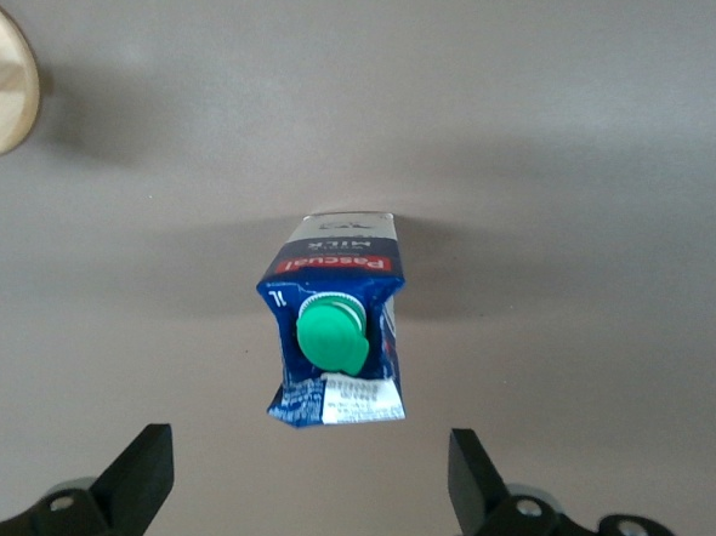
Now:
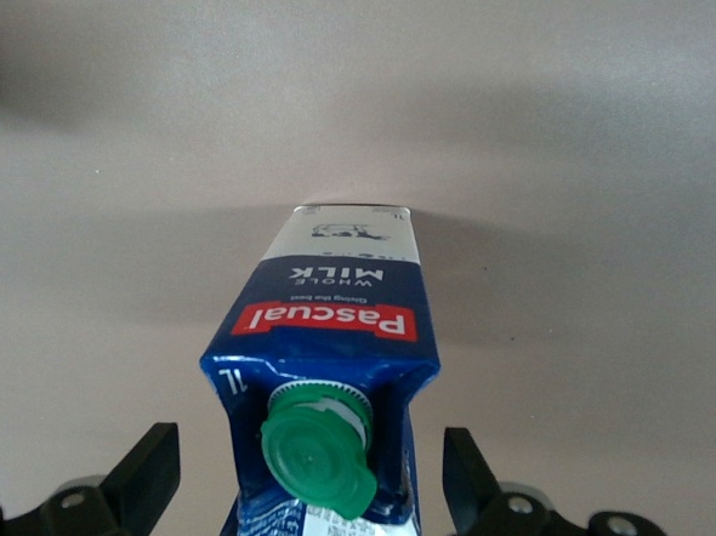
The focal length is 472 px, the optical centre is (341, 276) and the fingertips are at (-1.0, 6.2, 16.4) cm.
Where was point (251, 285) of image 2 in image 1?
[282, 253]
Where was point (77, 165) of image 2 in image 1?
[134, 192]
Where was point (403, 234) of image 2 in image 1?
[386, 225]
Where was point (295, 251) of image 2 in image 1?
[309, 236]
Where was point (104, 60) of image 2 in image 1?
[159, 113]
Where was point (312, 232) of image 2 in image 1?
[319, 227]
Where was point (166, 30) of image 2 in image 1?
[205, 90]
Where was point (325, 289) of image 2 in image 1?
[332, 250]
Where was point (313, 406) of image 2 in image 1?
[328, 304]
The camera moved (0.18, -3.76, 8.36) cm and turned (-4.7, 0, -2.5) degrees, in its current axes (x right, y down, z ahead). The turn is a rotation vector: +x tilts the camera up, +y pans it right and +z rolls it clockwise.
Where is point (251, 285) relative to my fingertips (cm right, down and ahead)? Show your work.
In image 1: (282, 253)
Lens distortion: small
Corrected for the turn = (282, 253) rotated by (4.7, 0, 2.5) degrees = (283, 211)
Shift in y = 211 − 285 = -74 px
Pixels from centre = 211 − 276 = -65 px
Depth = (focal length × move down − pixels from centre × move ahead) / shift = (472 × (-3.76) − (-65) × 8.36) / (-74) = (-1774.72 − (-543.4)) / (-74) = -1231.32 / (-74) = 16.6 cm
Right of the camera = (x − centre x) × depth / focal length = (251 − 341) × 16.6 / 472 = -3.2 cm
Down from the camera = (y − centre y) × depth / focal length = (285 − 276) × 16.6 / 472 = 0.3 cm
Offset = (right, down, depth) − fingertips = (-3.2, 0.3, 16.6) − (-1.0, 6.2, 16.4) = (-2.2, -5.9, 0.2) cm
If I closed now, would that point be between the fingertips? no
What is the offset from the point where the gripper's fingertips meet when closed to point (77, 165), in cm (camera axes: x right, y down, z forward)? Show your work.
In image 1: (134, 192)
Lens distortion: small
Corrected for the turn = (134, 192) rotated by (4.7, 0, 2.5) degrees = (135, 142)
Shift in x = 135 − 77 = 58 px
Pixels from centre = 135 − 341 = -206 px
Depth = (focal length × move right − pixels from centre × move ahead) / shift = (472 × 0.18 − (-206) × 8.36) / 58 = (84.96 − (-1722.16)) / 58 = 1807.12 / 58 = 31.2 cm
Right of the camera ≈ -17.6 cm
Down from the camera ≈ -7.4 cm
Offset = (right, down, depth) − fingertips = (-17.6, -7.4, 31.2) − (-1.0, 6.2, 16.4) = (-16.6, -13.6, 14.8) cm
If I closed now, would that point be between the fingertips? no
